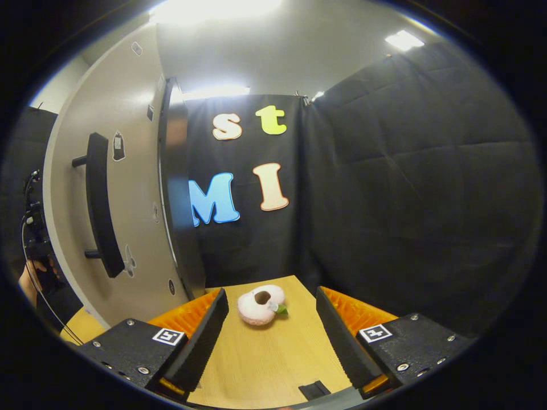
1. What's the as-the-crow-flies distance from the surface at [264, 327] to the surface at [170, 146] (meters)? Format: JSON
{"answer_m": 0.717}
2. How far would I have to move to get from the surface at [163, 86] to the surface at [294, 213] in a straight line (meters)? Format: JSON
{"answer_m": 0.926}
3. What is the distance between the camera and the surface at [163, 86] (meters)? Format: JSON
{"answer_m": 0.330}
